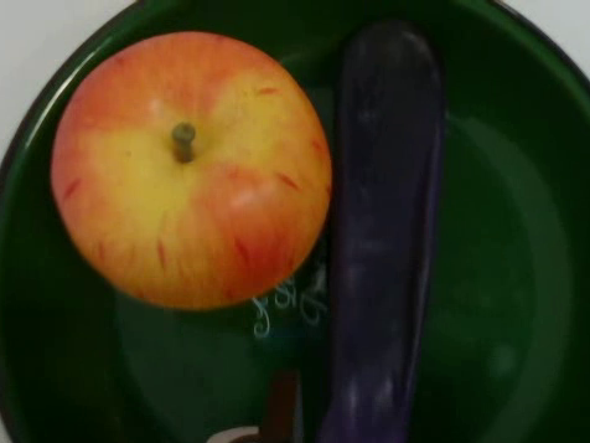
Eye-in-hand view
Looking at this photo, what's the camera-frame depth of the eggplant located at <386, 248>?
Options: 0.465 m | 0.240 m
0.240 m
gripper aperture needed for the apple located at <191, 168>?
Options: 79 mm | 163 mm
79 mm
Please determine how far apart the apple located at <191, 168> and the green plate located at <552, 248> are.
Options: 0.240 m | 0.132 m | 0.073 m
0.132 m
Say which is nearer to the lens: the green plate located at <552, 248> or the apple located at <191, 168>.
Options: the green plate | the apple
the apple
